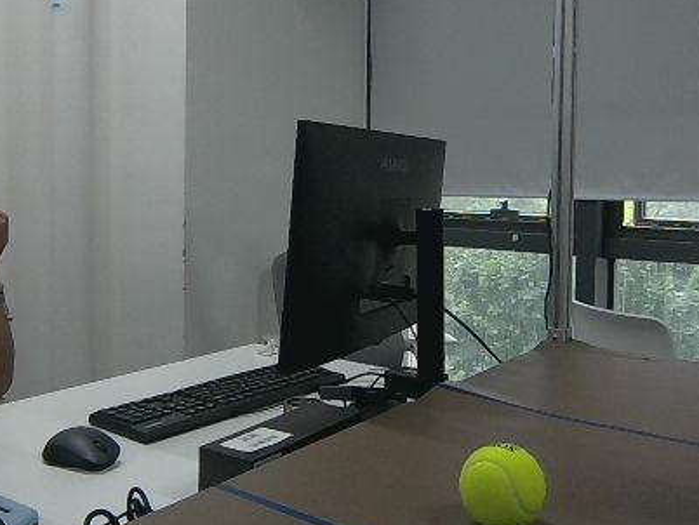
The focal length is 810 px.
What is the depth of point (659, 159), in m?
2.531
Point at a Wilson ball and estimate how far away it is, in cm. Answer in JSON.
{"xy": [501, 480], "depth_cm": 62.9}
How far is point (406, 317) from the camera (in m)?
1.264
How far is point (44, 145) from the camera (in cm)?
255.8
